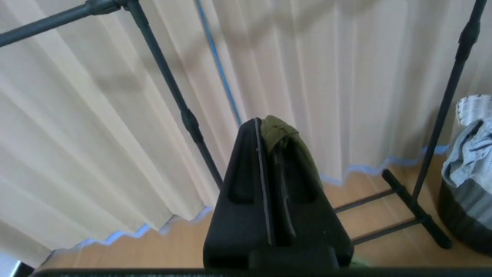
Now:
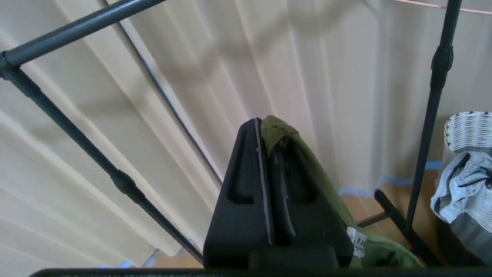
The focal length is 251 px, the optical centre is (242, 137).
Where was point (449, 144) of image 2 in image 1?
[460, 119]
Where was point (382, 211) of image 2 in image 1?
[389, 187]
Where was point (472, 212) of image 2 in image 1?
[477, 177]
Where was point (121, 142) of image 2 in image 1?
[169, 99]
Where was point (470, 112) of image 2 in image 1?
[479, 96]
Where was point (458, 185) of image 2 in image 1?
[469, 150]
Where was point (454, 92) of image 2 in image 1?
[464, 79]
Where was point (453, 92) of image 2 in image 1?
[463, 79]
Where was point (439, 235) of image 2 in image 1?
[441, 206]
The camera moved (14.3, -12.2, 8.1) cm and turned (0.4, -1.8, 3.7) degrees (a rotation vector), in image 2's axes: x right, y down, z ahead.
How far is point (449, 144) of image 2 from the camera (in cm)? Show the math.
In image 1: (460, 119)
Lens distortion: small
Without the rotation = (460, 119) rotated by (-0.4, 1.8, -3.7) degrees = (472, 106)
Shift in y = 106 - 144 = -38 px
Pixels from centre = 106 - 137 = -31 px
Depth = (focal length × move down - pixels from centre × move ahead) / shift = (251 × (-12.2) - (-31) × 8.1) / (-38) = (-3062.2 - (-251.1)) / (-38) = -2811.1 / (-38) = 74.0 cm
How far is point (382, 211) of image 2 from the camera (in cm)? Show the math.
In image 1: (389, 187)
Lens distortion: small
Without the rotation = (389, 187) rotated by (-0.4, 1.8, -3.7) degrees = (403, 180)
Shift in y = 180 - 211 = -31 px
Pixels from centre = 180 - 137 = 43 px
Depth = (focal length × move down - pixels from centre × move ahead) / shift = (251 × (-12.2) - 43 × 8.1) / (-31) = (-3062.2 - 348.3) / (-31) = -3410.5 / (-31) = 110.0 cm
